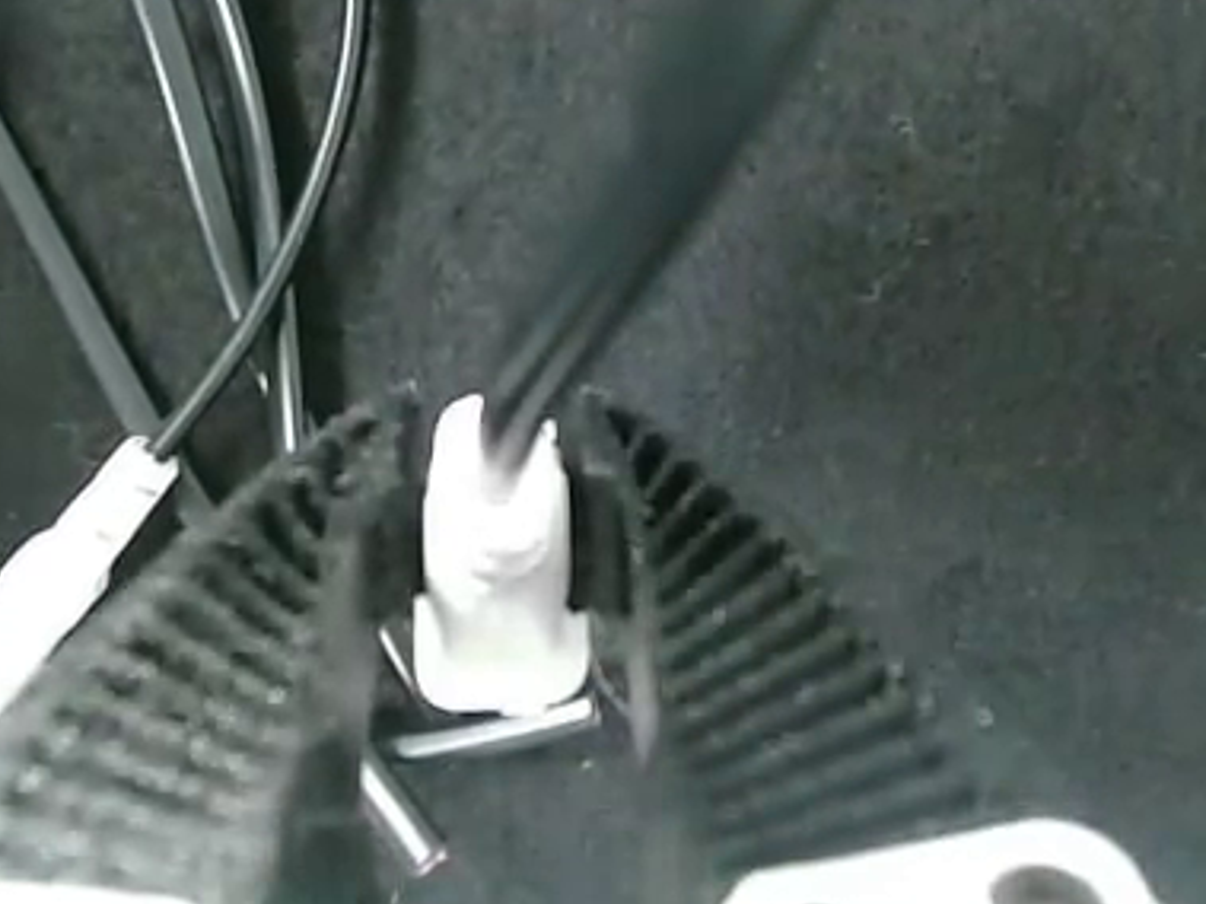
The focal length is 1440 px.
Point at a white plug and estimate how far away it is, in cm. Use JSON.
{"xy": [501, 644], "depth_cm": 12.5}
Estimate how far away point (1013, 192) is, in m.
0.172
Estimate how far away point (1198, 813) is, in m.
0.168
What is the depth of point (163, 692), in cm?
9.3
